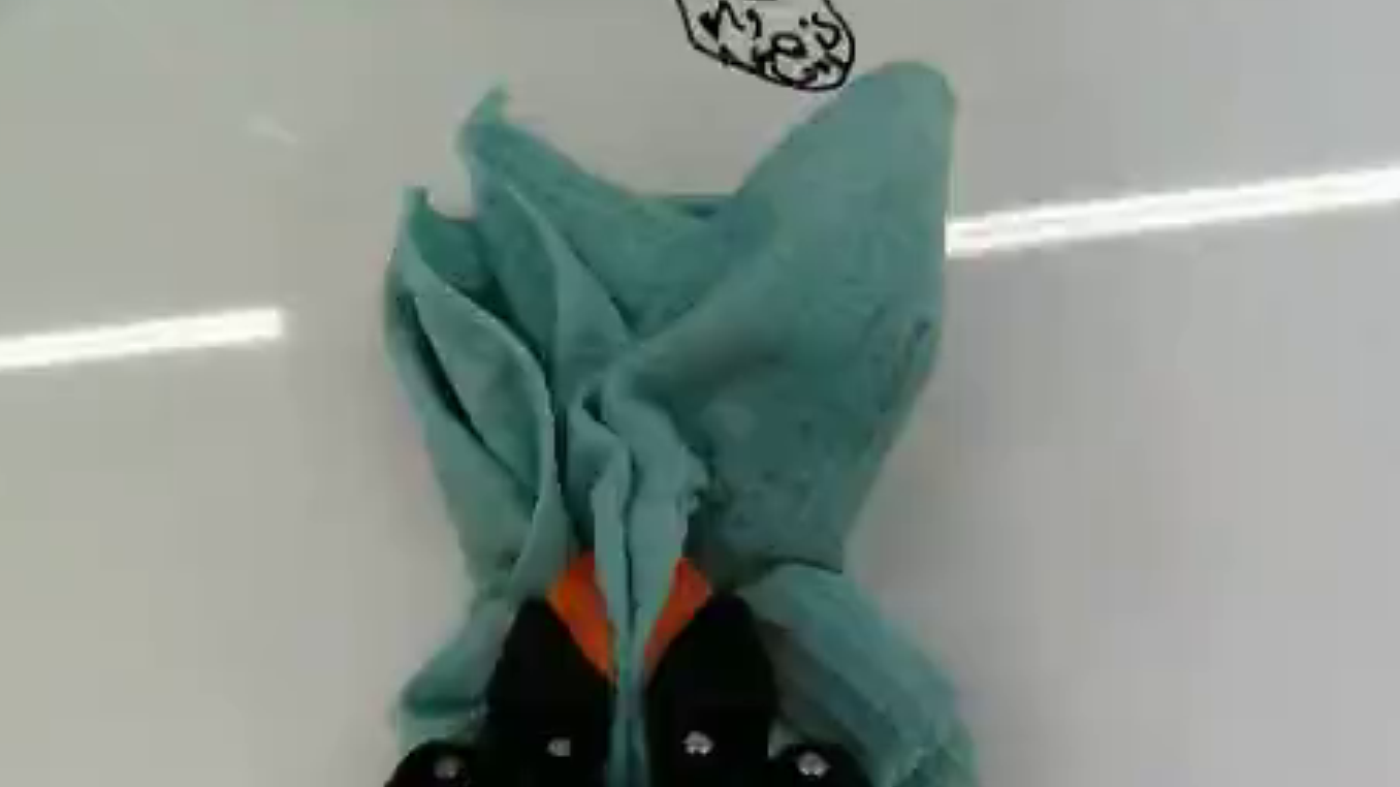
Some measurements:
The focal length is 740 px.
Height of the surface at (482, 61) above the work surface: 0.0 in.
